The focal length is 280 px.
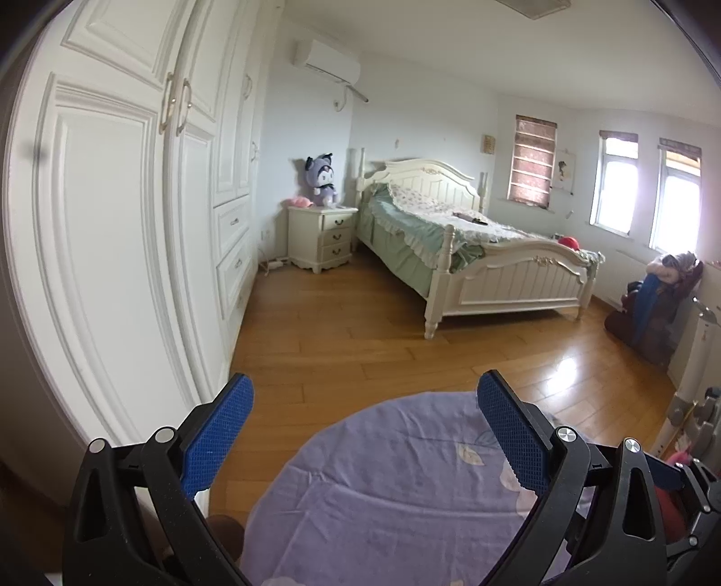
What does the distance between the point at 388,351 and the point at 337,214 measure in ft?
5.072

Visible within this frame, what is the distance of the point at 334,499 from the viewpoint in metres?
0.259

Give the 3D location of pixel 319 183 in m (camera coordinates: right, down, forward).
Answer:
(-0.422, -1.138, 2.525)

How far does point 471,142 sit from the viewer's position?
319.7 centimetres

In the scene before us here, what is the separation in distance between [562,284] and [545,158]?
2396mm

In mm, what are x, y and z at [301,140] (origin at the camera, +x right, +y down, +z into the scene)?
(-613, -1610, 2423)

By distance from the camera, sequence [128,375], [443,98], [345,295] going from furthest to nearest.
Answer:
1. [443,98]
2. [345,295]
3. [128,375]

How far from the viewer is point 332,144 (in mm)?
2715

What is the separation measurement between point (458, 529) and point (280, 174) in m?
2.754

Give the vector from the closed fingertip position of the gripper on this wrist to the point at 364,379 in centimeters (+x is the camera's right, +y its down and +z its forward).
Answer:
(1.0, 33.4, 113.7)

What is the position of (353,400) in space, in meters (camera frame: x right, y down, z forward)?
(-0.037, 0.424, 1.139)

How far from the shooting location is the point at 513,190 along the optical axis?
3417mm

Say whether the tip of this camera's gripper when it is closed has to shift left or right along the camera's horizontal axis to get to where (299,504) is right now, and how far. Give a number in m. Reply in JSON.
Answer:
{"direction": "left", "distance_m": 0.071}

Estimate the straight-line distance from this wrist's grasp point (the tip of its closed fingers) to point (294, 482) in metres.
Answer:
0.241

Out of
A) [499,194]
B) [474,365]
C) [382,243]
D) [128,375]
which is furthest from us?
[499,194]

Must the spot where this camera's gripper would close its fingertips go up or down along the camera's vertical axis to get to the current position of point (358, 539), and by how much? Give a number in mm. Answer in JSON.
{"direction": "down", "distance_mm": 220}

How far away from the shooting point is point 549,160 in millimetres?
2944

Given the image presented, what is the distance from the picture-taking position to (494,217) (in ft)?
11.918

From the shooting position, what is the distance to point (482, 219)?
3.048m

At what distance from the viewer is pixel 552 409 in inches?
43.06

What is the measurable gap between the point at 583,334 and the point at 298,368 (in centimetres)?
231.2

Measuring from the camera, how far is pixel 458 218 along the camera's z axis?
9.562 ft

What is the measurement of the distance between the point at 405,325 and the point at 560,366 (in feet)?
3.567

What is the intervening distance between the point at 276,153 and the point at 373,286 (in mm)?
1564

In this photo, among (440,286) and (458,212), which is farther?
(458,212)

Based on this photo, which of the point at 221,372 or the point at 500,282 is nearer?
the point at 221,372
